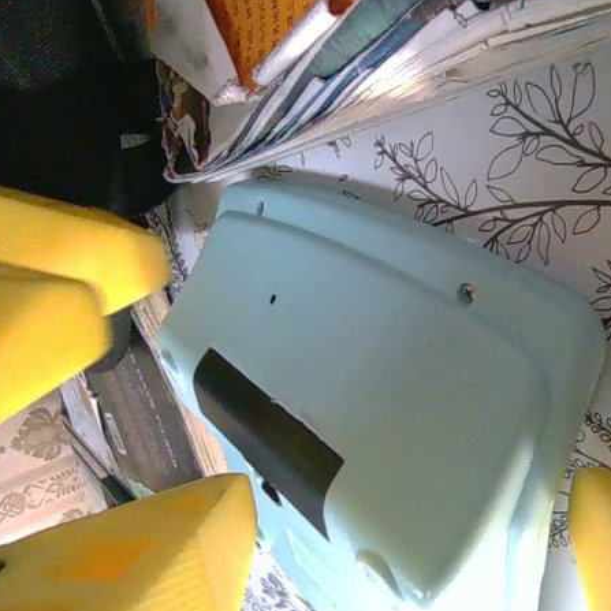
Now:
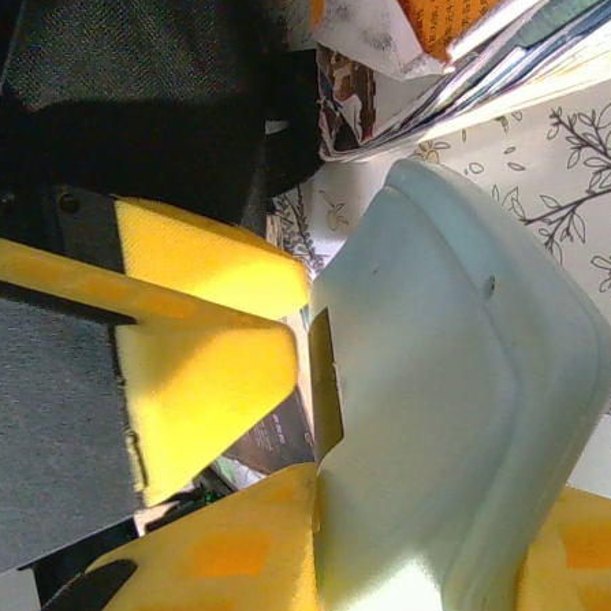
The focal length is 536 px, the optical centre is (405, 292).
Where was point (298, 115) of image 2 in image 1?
[152, 129]
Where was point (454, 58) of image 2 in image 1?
[259, 85]
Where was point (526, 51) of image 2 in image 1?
[325, 81]
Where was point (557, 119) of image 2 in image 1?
[381, 148]
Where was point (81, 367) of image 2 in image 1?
out of view
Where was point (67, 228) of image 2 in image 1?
out of view
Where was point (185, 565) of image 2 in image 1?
on the gripper
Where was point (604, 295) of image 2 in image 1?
hidden
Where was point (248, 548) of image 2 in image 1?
on the gripper
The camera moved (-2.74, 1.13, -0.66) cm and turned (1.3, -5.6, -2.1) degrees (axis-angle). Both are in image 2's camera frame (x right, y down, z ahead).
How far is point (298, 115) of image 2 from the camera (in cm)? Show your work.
In image 1: (152, 129)
Lens distortion: small
Corrected for the turn = (152, 129) rotated by (-1.3, 5.6, 2.1) degrees = (220, 140)
Disparity in x = 220 - 298 = -78 px
Pixels from centre = 220 - 405 = -185 px
Depth = (focal length × move right - pixels from centre × move ahead) / disparity = (536 × (-2.74) - (-185) × (-0.66)) / (-78) = (-1468.64 - 122.1) / (-78) = -1590.74 / (-78) = 20.4 cm
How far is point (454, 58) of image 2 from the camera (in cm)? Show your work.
In image 1: (259, 85)
Lens distortion: small
Corrected for the turn = (259, 85) rotated by (-1.3, 5.6, 2.1) degrees = (322, 99)
Disparity in x = 322 - 454 = -132 px
Pixels from centre = 322 - 405 = -83 px
Depth = (focal length × move right - pixels from centre × move ahead) / disparity = (536 × (-2.74) - (-83) × (-0.66)) / (-132) = (-1468.64 - 54.78) / (-132) = -1523.42 / (-132) = 11.5 cm
